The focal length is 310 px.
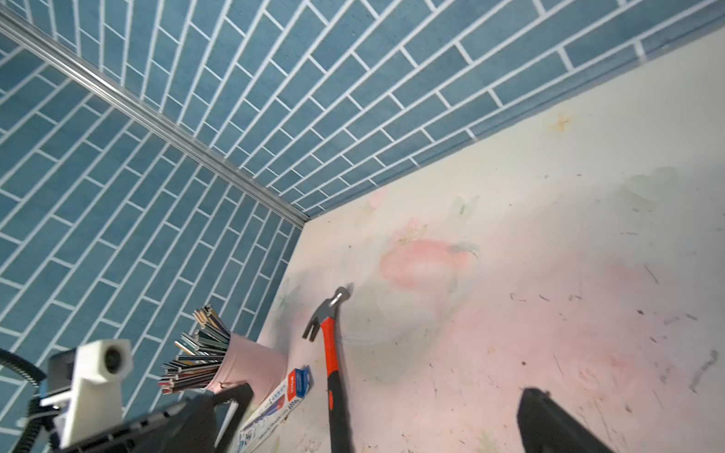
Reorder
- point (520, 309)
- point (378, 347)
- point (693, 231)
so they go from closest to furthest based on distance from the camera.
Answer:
point (693, 231), point (520, 309), point (378, 347)

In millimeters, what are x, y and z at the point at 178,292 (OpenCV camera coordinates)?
(-418, 140, 699)

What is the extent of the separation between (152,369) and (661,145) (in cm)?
86.4

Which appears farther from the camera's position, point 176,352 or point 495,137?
point 176,352

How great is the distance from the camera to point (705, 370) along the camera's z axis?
19.8cm

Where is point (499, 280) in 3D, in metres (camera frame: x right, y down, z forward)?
(0.148, 0.055, 0.337)

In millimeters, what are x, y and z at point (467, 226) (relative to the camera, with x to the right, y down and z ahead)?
(138, 1, 410)

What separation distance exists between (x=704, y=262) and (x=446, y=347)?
0.716 ft

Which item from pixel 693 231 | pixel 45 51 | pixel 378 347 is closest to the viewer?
pixel 693 231

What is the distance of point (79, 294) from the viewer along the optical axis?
59.1 cm

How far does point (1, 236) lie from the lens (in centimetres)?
54.3

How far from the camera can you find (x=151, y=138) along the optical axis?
0.733 meters

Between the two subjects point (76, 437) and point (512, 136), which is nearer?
point (76, 437)

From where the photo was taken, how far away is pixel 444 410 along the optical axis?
311mm

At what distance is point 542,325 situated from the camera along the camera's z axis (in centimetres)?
28.3

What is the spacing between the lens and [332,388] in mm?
423

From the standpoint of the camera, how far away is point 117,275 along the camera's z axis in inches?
25.01

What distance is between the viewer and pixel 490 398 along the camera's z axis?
285mm

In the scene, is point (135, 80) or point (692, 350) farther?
point (135, 80)

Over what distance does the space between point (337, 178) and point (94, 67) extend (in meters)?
0.563

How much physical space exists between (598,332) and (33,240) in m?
0.860

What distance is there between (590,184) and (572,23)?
18.4 centimetres

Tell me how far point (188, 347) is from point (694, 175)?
0.707m
